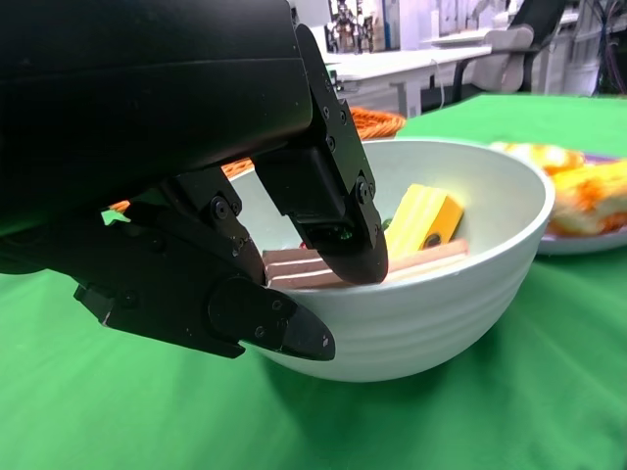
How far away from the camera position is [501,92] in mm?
1773

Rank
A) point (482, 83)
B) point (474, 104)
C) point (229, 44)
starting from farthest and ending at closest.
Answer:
1. point (482, 83)
2. point (474, 104)
3. point (229, 44)

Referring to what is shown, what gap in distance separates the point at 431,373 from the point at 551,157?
0.597ft

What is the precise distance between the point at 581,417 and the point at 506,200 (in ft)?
0.382

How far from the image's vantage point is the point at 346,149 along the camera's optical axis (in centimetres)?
11.9

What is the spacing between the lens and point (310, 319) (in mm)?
119

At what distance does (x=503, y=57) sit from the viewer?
5.605ft

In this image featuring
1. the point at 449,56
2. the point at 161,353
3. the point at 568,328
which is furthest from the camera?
the point at 449,56

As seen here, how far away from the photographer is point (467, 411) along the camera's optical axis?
0.627 feet

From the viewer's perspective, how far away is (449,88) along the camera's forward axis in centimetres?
181.8

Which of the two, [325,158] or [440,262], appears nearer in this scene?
[325,158]

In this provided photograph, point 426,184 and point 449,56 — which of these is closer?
point 426,184

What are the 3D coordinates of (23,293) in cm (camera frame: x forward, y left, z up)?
(36.6, 28.7, -5.6)

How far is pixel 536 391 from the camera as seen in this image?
194mm

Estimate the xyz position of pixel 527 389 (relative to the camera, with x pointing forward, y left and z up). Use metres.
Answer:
(0.196, -0.107, -0.079)

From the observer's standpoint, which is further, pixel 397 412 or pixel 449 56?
pixel 449 56

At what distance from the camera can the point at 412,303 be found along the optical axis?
5.39 inches

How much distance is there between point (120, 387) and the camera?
0.794 feet

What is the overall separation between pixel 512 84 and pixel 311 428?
1958 millimetres

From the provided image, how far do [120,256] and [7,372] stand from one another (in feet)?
0.922

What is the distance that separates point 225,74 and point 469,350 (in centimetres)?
21.1

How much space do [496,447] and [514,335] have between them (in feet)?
0.249

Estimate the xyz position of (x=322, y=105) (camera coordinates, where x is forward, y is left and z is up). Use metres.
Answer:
(0.109, -0.001, 0.037)
